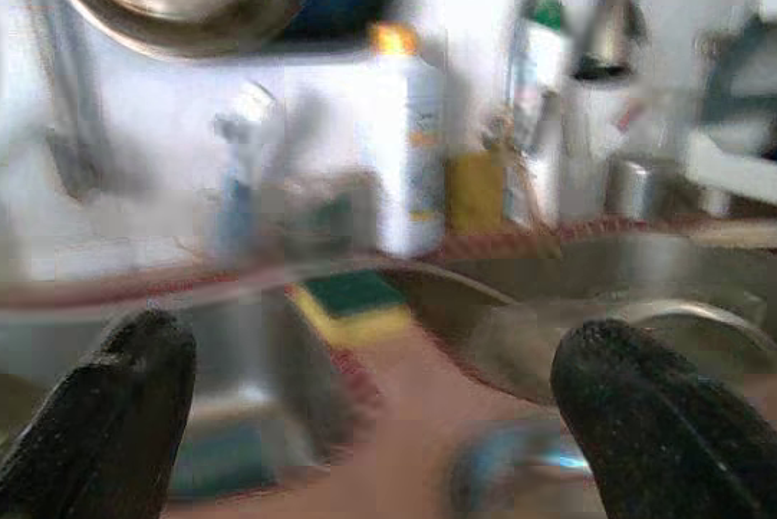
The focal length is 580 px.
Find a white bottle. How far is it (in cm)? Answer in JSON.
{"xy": [408, 88], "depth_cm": 54.9}
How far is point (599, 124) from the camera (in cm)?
73.5
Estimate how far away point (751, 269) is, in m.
0.614
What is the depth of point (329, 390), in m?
0.460
